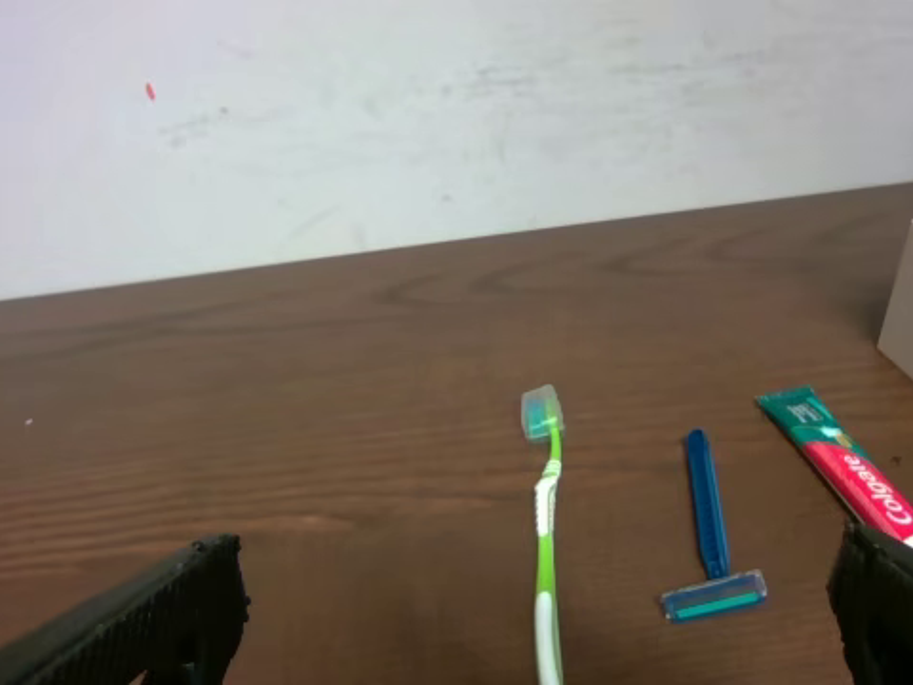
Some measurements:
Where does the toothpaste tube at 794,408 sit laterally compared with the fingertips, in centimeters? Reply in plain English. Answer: To be in line with the toothpaste tube at 794,408, the fingertips should slide 15.3cm right.
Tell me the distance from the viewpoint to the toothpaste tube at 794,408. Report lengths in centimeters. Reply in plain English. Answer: The camera sees the toothpaste tube at 794,408 at a depth of 35.1cm.
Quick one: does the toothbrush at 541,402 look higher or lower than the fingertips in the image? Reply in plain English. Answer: The toothbrush at 541,402 is higher in the image.
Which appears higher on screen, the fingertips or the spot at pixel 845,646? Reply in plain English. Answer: In the picture, the fingertips appear higher than the spot at pixel 845,646.
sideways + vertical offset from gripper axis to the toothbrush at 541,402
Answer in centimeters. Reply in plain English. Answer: The sideways and vertical offset from the gripper's axis to the toothbrush at 541,402 is 0.9cm right and 12.4cm down.
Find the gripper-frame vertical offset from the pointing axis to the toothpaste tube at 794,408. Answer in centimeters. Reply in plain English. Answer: For the arm to point straight at the toothpaste tube at 794,408, its up/down shift in the gripper frame is 11.5cm down.
